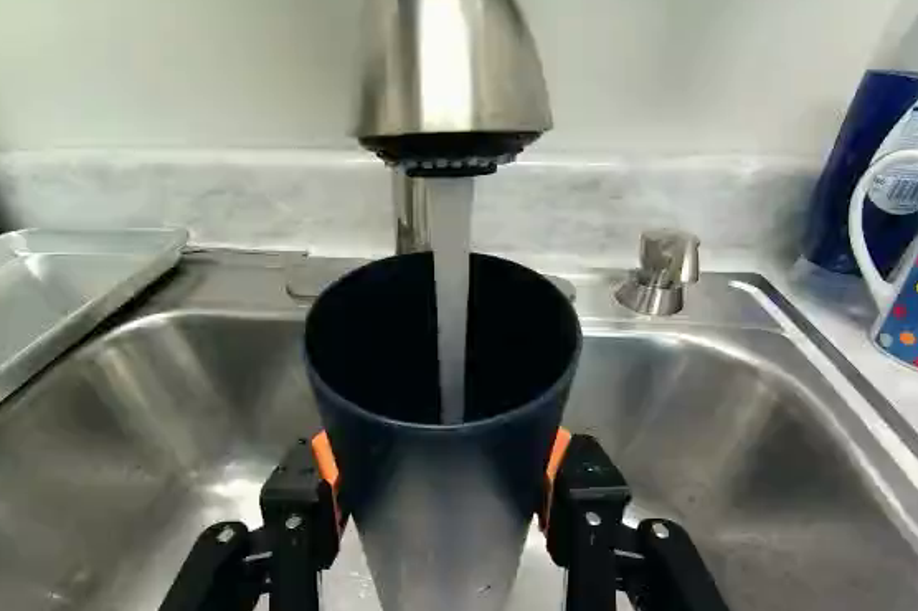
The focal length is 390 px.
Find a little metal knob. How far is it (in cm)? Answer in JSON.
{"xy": [659, 276], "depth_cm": 30.8}
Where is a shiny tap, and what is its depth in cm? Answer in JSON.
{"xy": [458, 53], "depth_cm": 8.7}
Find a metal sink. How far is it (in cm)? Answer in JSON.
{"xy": [78, 516], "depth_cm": 29.3}
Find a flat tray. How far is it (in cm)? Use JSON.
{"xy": [18, 324], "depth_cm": 32.9}
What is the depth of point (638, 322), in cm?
31.6
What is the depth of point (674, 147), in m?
0.36
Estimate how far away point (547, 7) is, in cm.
30.8
